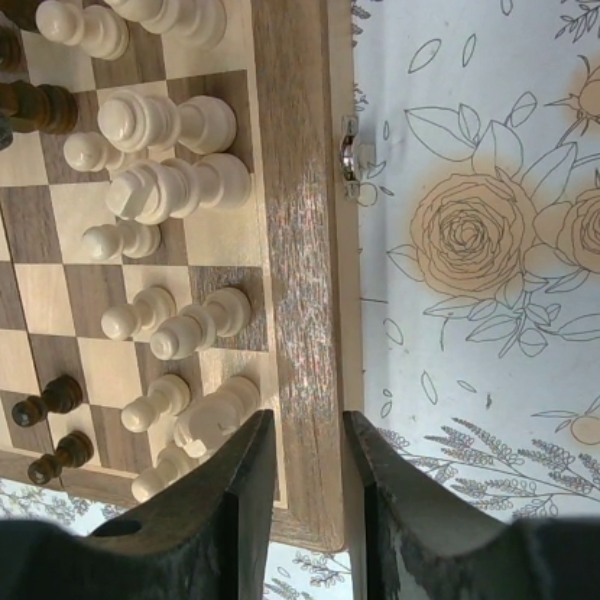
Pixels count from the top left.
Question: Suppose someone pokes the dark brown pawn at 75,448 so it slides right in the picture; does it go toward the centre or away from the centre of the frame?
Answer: Toward the centre

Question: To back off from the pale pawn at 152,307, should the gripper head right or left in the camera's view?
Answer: Right

